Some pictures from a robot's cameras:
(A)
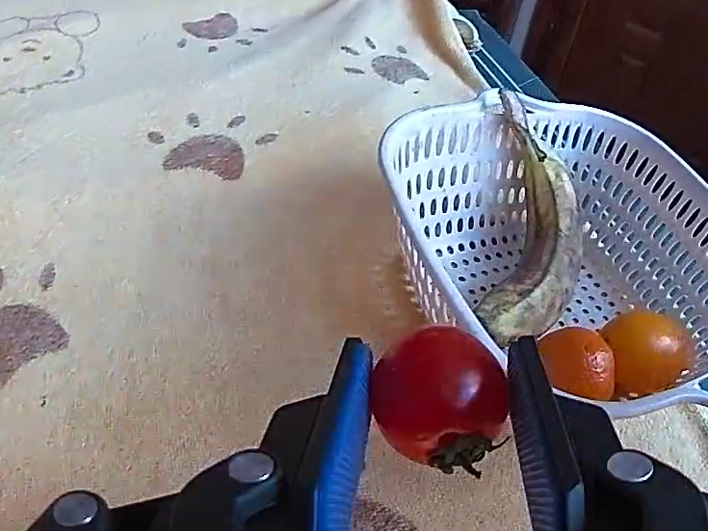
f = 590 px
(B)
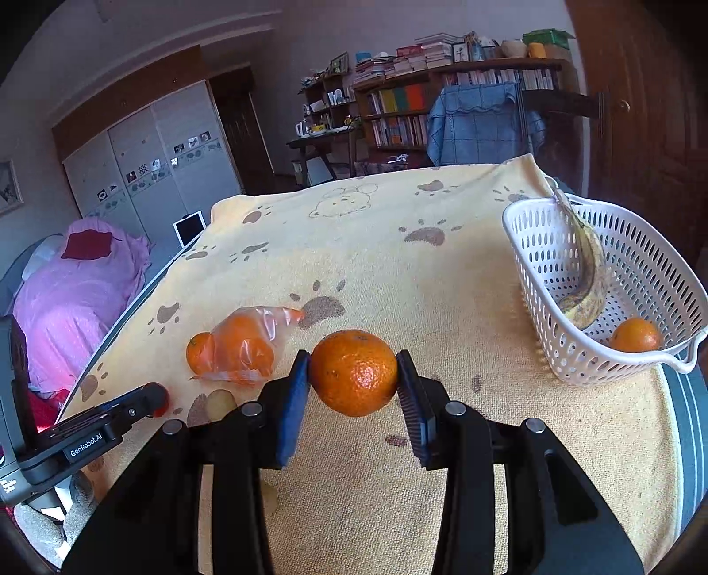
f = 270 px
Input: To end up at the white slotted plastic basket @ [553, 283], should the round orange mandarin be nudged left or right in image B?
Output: right
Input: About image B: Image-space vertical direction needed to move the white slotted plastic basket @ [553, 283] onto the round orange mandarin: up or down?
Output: down
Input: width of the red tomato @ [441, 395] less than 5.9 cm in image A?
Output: yes
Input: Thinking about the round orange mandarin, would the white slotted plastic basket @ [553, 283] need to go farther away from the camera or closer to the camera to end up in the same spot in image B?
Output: closer
